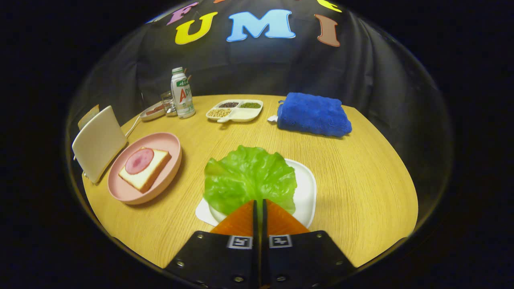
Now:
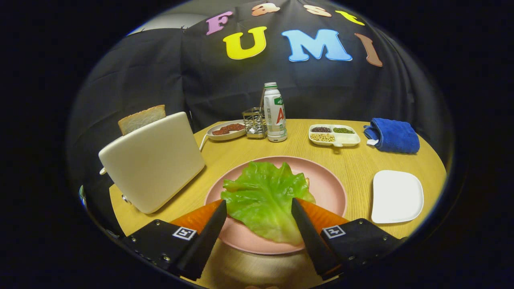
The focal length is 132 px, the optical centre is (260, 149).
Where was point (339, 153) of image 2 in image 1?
[225, 128]
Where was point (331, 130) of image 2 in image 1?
[238, 105]
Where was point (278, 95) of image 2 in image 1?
[181, 78]
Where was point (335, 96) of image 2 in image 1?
[267, 73]
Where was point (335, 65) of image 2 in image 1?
[272, 42]
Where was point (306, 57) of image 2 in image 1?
[244, 36]
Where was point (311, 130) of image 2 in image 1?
[217, 106]
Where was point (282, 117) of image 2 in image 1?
[184, 96]
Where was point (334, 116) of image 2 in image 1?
[265, 92]
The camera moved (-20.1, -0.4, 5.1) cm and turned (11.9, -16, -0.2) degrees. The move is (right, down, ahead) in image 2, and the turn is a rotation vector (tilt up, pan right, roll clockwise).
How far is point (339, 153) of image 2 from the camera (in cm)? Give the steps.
In image 1: (225, 128)
Lens distortion: too large to triangulate
Estimated depth ~ 29.7 cm
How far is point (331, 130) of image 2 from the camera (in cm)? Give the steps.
In image 1: (238, 105)
Lens distortion: too large to triangulate
Estimated depth ~ 39.9 cm
